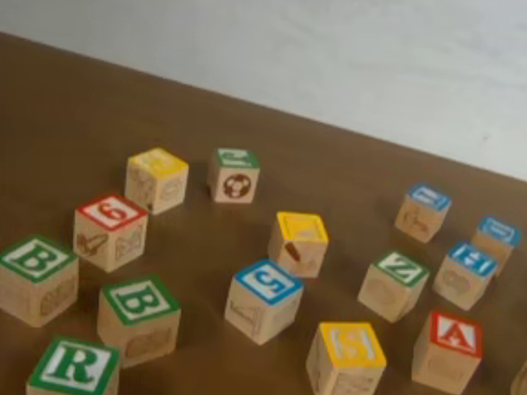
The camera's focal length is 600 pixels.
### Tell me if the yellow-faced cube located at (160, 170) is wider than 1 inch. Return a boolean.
True

